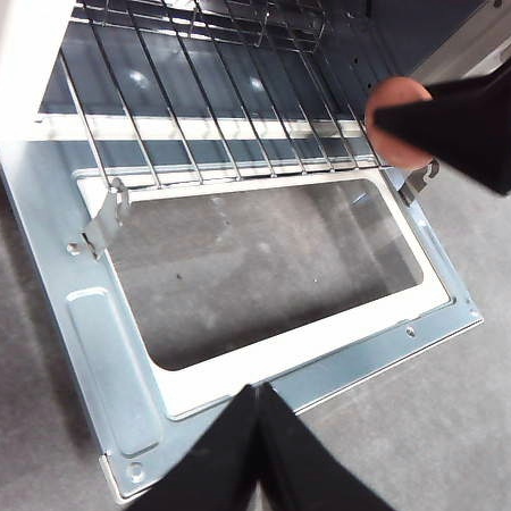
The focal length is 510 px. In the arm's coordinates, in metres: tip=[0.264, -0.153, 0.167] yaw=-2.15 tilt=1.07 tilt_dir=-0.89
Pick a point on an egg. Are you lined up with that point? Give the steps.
Egg: at (396, 93)
Spot straight below the gripper: (118, 499)
Gap right in the picture ≈ 0.105 m
Gap up in the picture ≈ 0.222 m
Picture right, in the arm's axes = (cos(yaw), sin(yaw)) = (cos(-2.15), sin(-2.15)) = (-0.547, -0.837)
Picture up, in the arm's axes = (-sin(yaw), cos(yaw)) = (0.837, -0.547)
Move = gap right * picture right + gap up * picture up = 0.105 * (-0.547, -0.837) + 0.222 * (0.837, -0.547) = (0.128, -0.209) m
Target = tip + move = (0.264, -0.153) + (0.128, -0.209) = (0.392, -0.362) m
Distance to move = sqrt(0.128^2 + (-0.209)^2) = 0.245 m
Lined up (within 0.02 m)? 0.245 >= 0.02, so no
